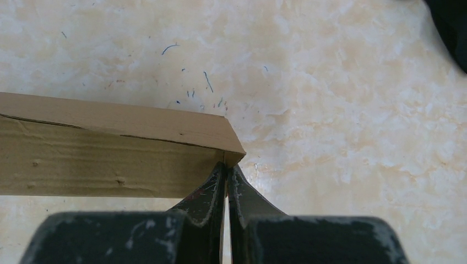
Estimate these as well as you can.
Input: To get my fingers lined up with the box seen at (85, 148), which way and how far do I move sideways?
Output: 7.9 centimeters left
